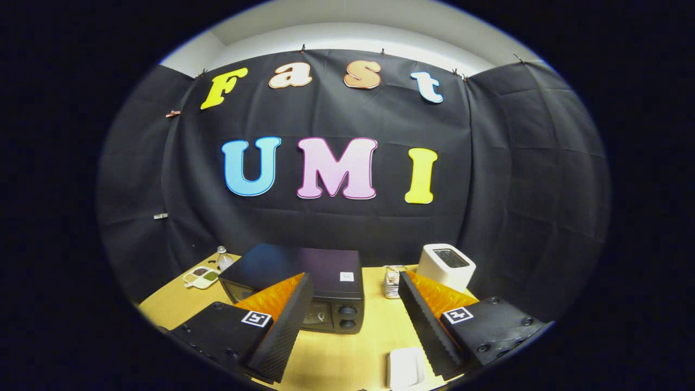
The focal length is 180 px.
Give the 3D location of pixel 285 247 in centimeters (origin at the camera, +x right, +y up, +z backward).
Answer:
(-19.4, -14.9, -47.8)

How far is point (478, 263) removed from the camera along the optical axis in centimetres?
81.6

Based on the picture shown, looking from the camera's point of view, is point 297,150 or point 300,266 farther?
point 297,150

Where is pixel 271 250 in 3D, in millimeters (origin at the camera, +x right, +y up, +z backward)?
(-231, -154, -451)

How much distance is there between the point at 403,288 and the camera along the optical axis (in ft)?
0.403

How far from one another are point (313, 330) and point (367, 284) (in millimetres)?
286

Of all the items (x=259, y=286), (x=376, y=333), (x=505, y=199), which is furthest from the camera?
(x=505, y=199)

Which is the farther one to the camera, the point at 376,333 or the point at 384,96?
the point at 384,96

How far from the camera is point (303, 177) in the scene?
773mm

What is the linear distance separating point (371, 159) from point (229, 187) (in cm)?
71.1

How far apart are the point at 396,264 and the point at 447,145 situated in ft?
2.568

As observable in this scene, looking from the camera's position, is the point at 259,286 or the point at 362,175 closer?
the point at 259,286

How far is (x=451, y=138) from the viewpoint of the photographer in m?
0.823

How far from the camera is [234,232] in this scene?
0.760 m

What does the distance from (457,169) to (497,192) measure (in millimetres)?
284

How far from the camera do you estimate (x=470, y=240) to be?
865 mm

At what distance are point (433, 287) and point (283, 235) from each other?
2.626 feet

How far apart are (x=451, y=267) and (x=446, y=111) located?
95.2 centimetres

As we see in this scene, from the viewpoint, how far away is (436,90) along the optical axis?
77.4cm

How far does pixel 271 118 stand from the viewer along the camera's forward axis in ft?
2.327

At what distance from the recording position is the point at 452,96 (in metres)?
0.786

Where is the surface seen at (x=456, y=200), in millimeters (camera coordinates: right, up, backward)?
(580, 13, -871)

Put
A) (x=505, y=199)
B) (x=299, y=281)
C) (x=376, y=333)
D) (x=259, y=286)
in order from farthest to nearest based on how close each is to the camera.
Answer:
(x=505, y=199) > (x=376, y=333) > (x=259, y=286) > (x=299, y=281)
